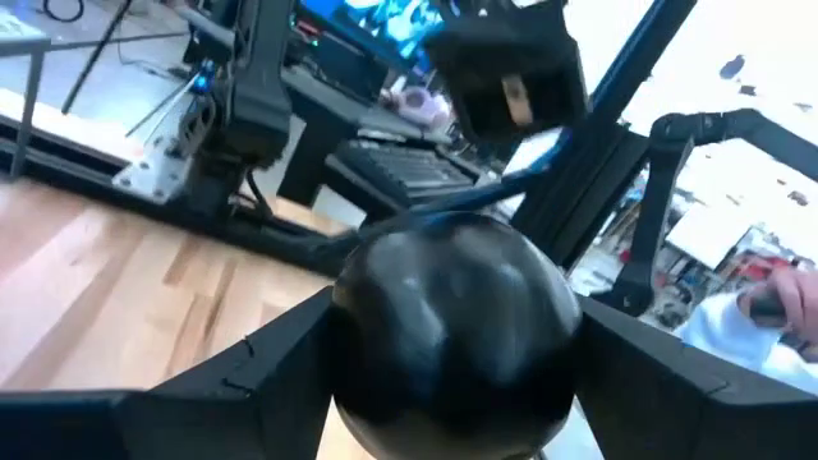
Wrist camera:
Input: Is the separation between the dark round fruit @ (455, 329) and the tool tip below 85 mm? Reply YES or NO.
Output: YES
